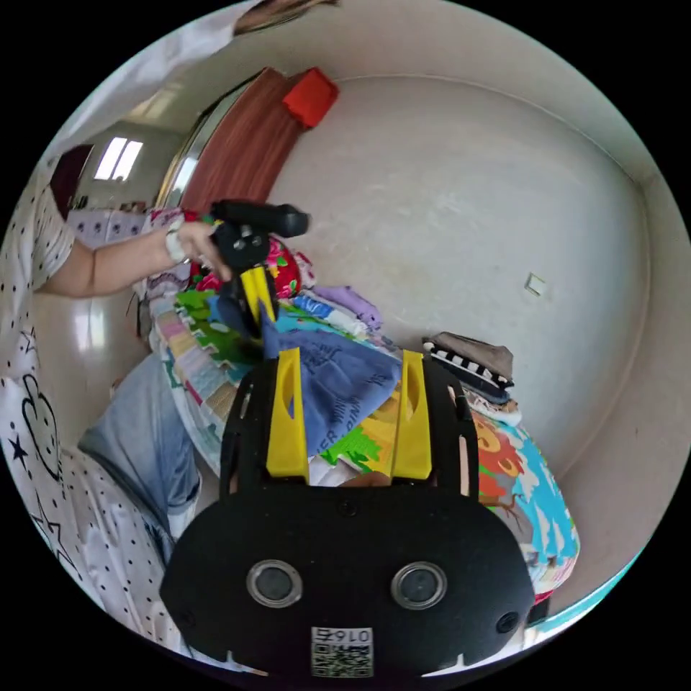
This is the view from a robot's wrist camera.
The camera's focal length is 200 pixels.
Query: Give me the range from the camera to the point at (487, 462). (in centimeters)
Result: 39.4 cm
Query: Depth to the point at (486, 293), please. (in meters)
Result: 0.961 m
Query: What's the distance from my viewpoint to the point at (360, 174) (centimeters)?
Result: 110.2 cm
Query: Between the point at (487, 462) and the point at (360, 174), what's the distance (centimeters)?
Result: 169.3 cm
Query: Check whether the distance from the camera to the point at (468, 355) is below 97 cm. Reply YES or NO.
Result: YES
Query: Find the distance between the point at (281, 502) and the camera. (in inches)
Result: 1.8 in
